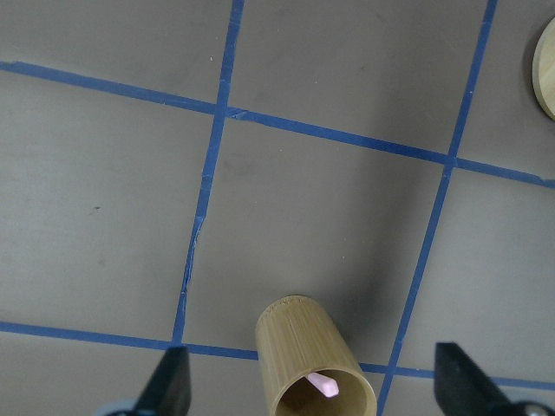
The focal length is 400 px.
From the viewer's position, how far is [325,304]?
42.3 cm

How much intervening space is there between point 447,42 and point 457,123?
7.8 centimetres

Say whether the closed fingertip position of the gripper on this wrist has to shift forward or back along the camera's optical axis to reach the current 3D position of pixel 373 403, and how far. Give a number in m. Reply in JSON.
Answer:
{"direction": "forward", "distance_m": 0.152}

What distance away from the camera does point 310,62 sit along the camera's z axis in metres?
0.372

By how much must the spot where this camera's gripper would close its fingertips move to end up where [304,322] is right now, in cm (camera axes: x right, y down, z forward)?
(1.1, 4.5, 20.1)

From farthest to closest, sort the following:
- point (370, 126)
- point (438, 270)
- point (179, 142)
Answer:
point (438, 270), point (370, 126), point (179, 142)

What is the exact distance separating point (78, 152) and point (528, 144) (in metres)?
0.444

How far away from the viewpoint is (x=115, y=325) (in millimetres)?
394

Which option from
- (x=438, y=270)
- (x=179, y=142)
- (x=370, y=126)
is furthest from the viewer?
(x=438, y=270)

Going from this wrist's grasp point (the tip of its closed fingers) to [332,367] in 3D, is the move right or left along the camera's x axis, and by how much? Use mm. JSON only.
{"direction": "right", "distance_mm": 27}

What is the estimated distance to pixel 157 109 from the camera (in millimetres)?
361

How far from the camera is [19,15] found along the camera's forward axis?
0.330 meters

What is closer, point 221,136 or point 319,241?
point 221,136

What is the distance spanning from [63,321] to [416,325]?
0.363m

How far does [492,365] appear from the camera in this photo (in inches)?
18.54

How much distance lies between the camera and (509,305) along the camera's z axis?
0.458 metres

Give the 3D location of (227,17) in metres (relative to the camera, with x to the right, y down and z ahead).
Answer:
(-0.045, -0.167, 0.354)

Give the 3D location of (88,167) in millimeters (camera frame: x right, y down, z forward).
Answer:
(-171, -36, 362)

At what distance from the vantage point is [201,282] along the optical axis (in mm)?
398

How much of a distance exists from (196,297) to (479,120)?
336 mm

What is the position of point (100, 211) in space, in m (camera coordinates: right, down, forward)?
(-0.165, 0.004, 0.371)

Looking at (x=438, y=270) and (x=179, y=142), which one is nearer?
(x=179, y=142)

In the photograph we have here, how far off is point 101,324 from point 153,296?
57 mm

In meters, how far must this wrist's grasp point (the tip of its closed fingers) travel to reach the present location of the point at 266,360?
0.202

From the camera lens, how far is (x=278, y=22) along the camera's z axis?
1.185ft

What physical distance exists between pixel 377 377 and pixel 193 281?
0.233 meters
